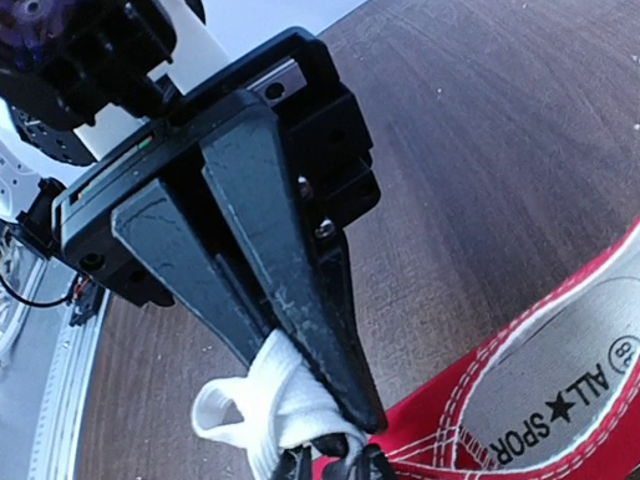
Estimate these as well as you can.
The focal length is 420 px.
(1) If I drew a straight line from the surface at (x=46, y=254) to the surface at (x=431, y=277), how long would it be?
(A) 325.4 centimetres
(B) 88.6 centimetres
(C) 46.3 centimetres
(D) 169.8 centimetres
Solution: (C)
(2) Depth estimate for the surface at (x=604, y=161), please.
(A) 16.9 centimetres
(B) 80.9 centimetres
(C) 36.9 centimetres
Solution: (A)
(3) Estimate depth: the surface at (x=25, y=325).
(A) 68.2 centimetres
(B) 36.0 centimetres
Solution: (A)
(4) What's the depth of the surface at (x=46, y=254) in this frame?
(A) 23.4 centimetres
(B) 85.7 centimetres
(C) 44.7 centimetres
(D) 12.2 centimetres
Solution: (C)
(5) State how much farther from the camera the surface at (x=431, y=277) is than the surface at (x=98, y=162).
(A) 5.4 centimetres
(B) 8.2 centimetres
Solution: (B)
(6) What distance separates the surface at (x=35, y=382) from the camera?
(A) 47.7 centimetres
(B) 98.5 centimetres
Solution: (A)
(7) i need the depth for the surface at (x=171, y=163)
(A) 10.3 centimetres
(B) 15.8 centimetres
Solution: (A)
